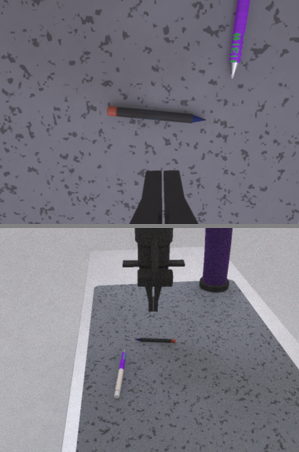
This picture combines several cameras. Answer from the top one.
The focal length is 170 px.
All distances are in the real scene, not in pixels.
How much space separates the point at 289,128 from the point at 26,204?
11.66 inches

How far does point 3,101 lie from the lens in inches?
6.94

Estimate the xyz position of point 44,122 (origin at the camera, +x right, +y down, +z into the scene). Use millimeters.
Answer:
(-103, 11, 179)

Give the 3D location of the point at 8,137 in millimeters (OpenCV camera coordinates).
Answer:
(-142, 26, 184)

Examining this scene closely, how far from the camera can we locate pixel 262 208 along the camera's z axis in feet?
0.61

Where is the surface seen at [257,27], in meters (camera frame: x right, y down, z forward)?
(0.096, -0.075, 0.148)

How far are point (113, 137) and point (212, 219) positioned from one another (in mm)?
149

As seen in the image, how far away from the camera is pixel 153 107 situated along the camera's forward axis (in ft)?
0.55

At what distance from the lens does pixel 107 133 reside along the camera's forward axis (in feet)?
0.58

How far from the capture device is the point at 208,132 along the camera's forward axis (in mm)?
171

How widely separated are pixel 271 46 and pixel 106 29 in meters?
0.15

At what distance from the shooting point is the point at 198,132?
171 millimetres

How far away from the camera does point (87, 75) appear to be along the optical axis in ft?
0.55

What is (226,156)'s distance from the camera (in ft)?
0.57

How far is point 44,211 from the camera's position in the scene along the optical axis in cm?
20.1

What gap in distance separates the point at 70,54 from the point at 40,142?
9.4 cm
